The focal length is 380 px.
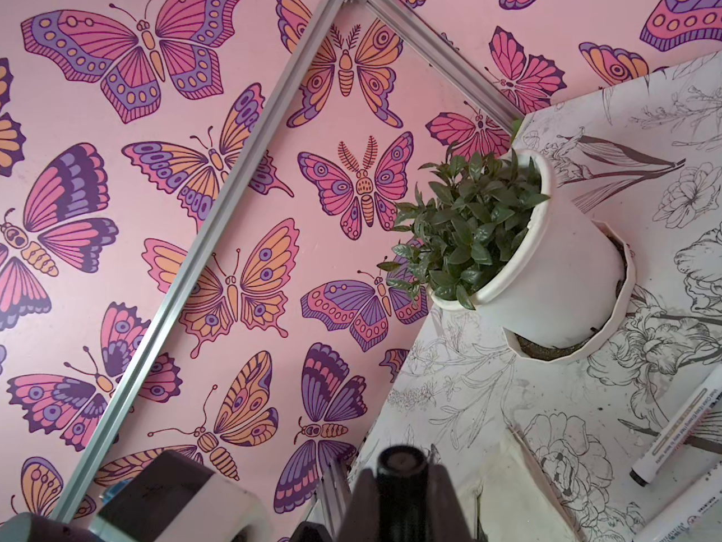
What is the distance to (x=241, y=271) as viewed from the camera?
26.50 inches

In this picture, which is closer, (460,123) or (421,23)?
(421,23)

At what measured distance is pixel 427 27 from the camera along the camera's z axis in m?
0.66

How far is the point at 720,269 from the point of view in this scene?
281mm

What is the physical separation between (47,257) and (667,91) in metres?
0.86

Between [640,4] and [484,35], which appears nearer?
[640,4]

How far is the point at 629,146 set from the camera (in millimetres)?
421

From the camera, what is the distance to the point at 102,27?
0.59m

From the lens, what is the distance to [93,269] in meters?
0.63

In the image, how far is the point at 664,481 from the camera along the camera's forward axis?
25.8 centimetres

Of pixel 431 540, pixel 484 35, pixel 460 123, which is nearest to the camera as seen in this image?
pixel 431 540

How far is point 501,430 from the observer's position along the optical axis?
0.41 meters

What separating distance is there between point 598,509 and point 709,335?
157 millimetres

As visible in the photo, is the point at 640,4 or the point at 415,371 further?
the point at 415,371

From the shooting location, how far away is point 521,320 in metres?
0.35

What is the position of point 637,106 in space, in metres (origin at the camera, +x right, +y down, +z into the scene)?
(0.343, -0.190, 0.435)

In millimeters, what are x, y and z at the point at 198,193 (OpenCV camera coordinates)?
(-257, -116, 643)

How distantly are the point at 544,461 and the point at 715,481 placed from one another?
146 mm

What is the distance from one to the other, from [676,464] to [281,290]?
581 mm

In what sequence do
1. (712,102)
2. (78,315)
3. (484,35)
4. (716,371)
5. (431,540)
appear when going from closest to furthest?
(431,540) < (716,371) < (712,102) < (484,35) < (78,315)

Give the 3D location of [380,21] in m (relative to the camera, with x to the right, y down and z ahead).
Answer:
(0.038, -0.406, 0.661)

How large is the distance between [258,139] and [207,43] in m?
0.15

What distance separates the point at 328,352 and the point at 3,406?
0.49m
